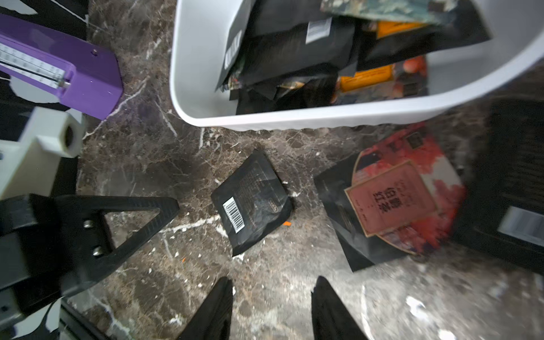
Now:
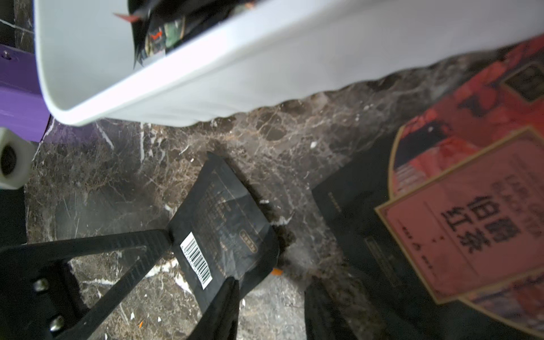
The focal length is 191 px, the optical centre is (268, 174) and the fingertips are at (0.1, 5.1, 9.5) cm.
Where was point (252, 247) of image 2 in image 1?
[275, 208]
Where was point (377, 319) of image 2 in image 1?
[339, 248]
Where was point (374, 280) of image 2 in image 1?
[340, 226]
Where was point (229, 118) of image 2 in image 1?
[270, 131]
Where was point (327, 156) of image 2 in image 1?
[324, 161]
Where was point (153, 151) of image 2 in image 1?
[210, 142]
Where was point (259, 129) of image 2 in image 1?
[287, 140]
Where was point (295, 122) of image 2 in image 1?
[309, 140]
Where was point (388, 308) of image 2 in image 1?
[345, 240]
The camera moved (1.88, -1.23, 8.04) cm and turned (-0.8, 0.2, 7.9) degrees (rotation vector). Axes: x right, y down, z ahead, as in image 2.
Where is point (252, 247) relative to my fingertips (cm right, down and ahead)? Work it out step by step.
Same point in image 1: (275, 208)
Lens distortion: small
Corrected for the turn = (275, 208) rotated by (0.8, -0.2, -7.9) degrees = (279, 204)
Disparity in y = 204 - 247 = -43 px
Pixels from centre = 204 - 174 = 30 px
Depth = (focal length · move down - pixels from centre · move ahead) / disparity = (191 · (-1.23) - 30 · 8.04) / (-43) = (-234.93 - 241.2) / (-43) = -476.13 / (-43) = 11.1 cm
Right of the camera ≈ -0.9 cm
Down from the camera ≈ 4.0 cm
Offset = (right, down, depth) - fingertips = (-0.9, 4.0, 11.1) - (0.1, 5.1, 9.5) = (-1.0, -1.1, 1.6) cm
Would closing now pinch that exact spot? no
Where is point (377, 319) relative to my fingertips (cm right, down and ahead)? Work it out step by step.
Same point in image 1: (339, 248)
Lens distortion: small
Corrected for the turn = (339, 248) rotated by (0.8, -0.2, -7.9) degrees = (347, 235)
Disparity in y = 235 - 319 = -84 px
Pixels from centre = 235 - 174 = 61 px
Depth = (focal length · move down - pixels from centre · move ahead) / disparity = (191 · (-1.23) - 61 · 8.04) / (-84) = (-234.93 - 490.44) / (-84) = -725.37 / (-84) = 8.6 cm
Right of the camera ≈ 4.9 cm
Down from the camera ≈ 6.1 cm
Offset = (right, down, depth) - fingertips = (4.9, 6.1, 8.6) - (0.1, 5.1, 9.5) = (4.8, 1.0, -0.9) cm
Would closing now pinch that exact spot? maybe
